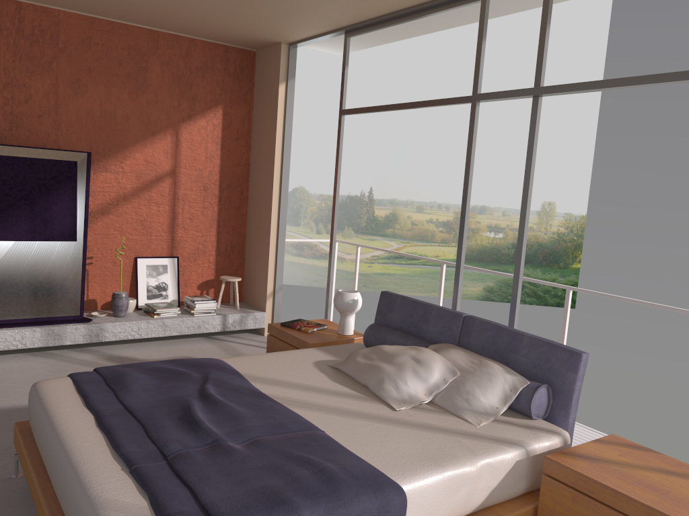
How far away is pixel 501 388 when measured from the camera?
3.17 meters

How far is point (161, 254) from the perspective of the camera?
6400 mm

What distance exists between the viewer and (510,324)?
4030mm

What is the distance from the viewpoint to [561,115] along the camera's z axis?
22.3 m

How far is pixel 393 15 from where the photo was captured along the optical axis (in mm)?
4909

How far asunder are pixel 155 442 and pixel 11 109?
13.9 ft

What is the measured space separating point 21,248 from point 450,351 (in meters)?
3.89

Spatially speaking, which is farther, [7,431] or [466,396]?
[7,431]

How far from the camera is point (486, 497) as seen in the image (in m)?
2.65

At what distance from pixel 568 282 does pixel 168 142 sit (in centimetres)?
1987

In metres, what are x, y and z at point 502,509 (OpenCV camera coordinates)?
(0.71, 1.14, 2.70)

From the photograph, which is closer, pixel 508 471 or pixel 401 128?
pixel 508 471

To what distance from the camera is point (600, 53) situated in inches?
865

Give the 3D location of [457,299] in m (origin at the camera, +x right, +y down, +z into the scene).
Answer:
(0.83, 0.31, 4.38)

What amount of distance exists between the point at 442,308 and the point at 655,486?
1.72m

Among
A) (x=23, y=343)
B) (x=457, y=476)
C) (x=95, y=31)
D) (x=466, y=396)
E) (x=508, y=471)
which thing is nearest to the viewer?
(x=457, y=476)

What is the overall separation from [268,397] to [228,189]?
3999 mm

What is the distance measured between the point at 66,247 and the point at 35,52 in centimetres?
181

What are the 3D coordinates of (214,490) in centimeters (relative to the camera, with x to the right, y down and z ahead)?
(-46, 83, 212)

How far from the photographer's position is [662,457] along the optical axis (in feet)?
9.08

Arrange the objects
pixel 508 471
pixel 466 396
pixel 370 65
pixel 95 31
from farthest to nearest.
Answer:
1. pixel 370 65
2. pixel 95 31
3. pixel 466 396
4. pixel 508 471

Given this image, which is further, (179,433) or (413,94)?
(413,94)

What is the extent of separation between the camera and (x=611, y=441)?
2.91 metres
